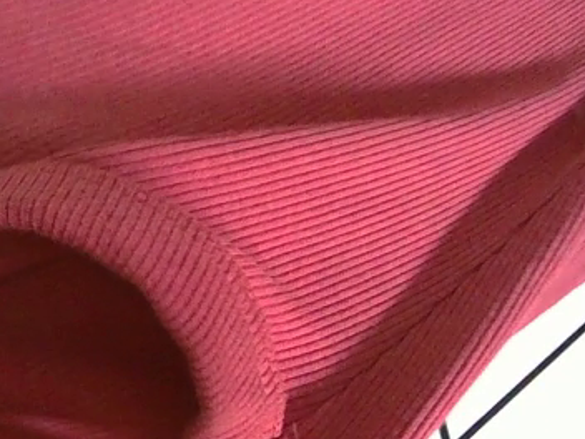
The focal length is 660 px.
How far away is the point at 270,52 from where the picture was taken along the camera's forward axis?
0.143 meters

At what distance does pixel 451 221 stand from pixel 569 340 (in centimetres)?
11.7

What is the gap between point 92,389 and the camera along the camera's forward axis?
110mm

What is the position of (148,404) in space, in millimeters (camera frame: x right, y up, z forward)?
(-25, -33, 112)

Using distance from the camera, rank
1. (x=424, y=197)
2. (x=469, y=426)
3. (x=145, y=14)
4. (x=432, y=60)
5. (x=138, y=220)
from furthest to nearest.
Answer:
(x=469, y=426) → (x=432, y=60) → (x=424, y=197) → (x=145, y=14) → (x=138, y=220)

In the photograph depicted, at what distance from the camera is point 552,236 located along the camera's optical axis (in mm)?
165

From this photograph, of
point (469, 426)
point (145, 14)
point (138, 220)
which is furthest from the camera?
point (469, 426)

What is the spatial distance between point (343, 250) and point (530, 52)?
9.2 cm

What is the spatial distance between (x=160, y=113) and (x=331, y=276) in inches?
1.83

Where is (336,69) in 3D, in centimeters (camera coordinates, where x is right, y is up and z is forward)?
(0.9, 3.4, 15.3)

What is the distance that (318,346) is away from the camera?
0.424 feet

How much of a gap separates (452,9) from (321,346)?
95mm

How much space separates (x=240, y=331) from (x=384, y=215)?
0.050m

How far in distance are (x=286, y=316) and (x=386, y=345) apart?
0.097ft

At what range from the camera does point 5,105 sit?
11.1 centimetres

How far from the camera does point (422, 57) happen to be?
168 millimetres

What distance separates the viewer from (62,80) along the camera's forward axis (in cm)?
11.8

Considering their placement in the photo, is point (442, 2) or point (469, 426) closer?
point (442, 2)

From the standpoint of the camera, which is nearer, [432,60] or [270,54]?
[270,54]

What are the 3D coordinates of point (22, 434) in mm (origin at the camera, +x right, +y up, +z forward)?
(-45, -36, 103)

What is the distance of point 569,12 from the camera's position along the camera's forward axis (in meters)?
0.199

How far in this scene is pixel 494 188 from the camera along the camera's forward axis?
0.167 m

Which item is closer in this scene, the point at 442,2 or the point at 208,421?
the point at 208,421
